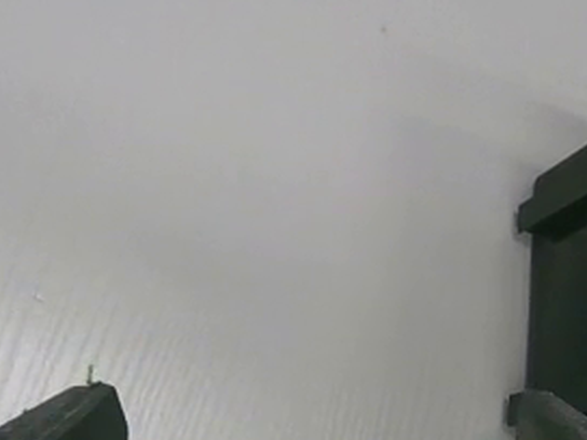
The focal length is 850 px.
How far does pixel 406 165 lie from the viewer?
380 mm

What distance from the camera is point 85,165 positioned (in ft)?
1.109

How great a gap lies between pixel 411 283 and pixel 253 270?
70mm

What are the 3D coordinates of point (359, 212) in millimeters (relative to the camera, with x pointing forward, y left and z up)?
(366, -29, 3)

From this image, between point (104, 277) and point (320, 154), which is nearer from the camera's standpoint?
point (104, 277)

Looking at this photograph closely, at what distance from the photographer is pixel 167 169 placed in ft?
1.140

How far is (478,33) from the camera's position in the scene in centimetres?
41.6

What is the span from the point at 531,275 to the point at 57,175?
20.8 centimetres

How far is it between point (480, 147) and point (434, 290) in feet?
0.248

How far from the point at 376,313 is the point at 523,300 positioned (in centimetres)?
7.3

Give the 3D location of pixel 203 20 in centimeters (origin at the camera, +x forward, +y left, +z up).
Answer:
(37.4, 3.8, 8.4)

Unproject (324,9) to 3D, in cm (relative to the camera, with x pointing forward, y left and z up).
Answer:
(39.5, -1.5, 9.4)

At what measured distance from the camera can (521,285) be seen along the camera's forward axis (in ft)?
1.239

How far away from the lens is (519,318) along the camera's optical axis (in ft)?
1.221

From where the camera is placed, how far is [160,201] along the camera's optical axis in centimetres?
34.2

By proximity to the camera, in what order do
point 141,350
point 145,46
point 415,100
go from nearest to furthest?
point 141,350 → point 145,46 → point 415,100

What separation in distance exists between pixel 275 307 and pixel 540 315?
0.383 ft

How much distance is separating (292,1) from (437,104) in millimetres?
80

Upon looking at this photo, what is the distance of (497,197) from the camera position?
1.277ft

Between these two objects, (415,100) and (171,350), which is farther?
(415,100)

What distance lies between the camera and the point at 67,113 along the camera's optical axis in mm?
343

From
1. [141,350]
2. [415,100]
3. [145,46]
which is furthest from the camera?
[415,100]

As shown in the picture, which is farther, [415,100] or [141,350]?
[415,100]
